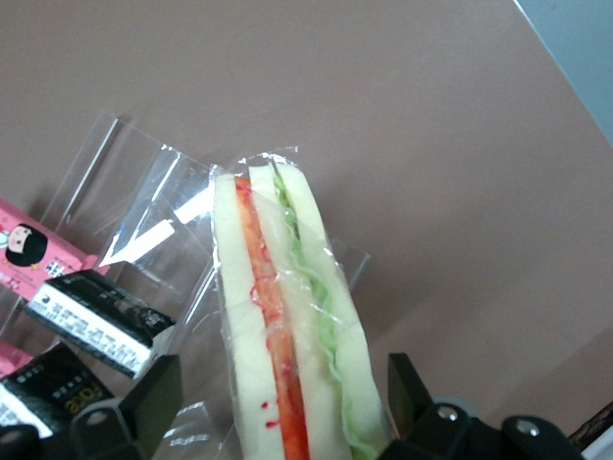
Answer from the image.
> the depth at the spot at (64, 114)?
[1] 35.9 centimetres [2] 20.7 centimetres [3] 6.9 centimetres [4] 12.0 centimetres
[1]
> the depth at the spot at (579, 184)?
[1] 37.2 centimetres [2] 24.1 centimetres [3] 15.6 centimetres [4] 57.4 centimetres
[1]
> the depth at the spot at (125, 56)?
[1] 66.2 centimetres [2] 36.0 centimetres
[2]
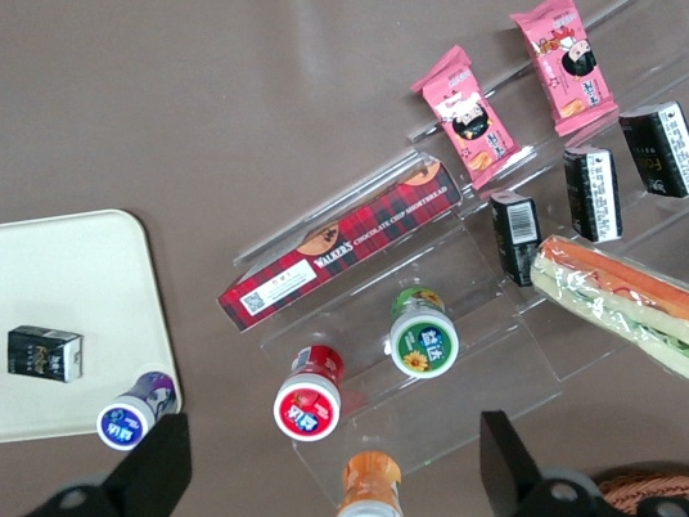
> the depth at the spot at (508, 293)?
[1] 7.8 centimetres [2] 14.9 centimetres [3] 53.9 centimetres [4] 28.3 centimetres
[3]
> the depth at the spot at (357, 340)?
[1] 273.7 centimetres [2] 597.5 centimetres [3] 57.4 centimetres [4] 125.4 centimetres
[3]
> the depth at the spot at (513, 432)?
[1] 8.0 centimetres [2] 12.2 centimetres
[2]
